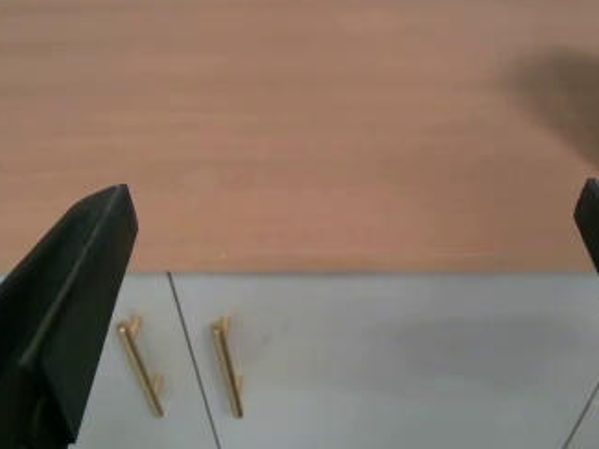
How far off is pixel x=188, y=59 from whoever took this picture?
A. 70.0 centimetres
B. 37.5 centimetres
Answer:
A.
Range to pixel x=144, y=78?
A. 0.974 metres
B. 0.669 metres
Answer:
B.
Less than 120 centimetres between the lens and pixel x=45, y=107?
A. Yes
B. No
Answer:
A.
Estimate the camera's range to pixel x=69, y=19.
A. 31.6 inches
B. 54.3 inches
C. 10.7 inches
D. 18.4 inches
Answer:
A.
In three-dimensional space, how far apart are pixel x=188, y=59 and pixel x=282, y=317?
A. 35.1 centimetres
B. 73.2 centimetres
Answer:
A.
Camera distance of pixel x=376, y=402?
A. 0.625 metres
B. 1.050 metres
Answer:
A.
